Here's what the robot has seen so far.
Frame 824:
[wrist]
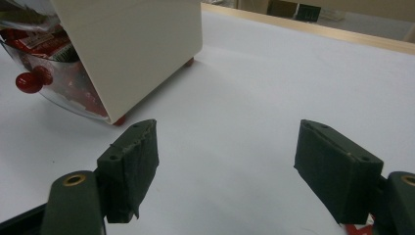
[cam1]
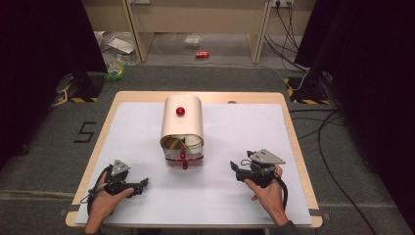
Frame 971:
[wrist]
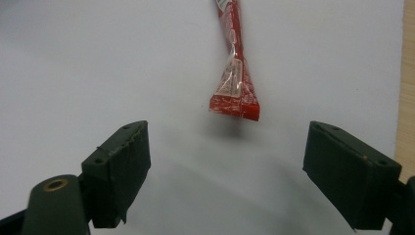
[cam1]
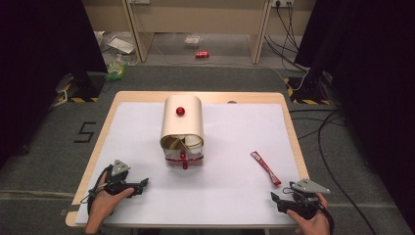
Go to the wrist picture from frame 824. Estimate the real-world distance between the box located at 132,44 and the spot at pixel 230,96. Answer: approx. 11.4 cm
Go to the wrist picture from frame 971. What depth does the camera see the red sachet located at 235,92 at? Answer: approx. 11.7 cm
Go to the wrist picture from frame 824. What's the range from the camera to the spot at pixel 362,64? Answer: approx. 27.6 cm
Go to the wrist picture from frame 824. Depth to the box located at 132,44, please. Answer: approx. 17.8 cm
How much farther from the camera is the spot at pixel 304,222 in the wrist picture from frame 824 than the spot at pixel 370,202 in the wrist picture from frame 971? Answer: 8.2 cm
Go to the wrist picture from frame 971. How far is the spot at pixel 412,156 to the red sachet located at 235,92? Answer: approx. 11.0 cm
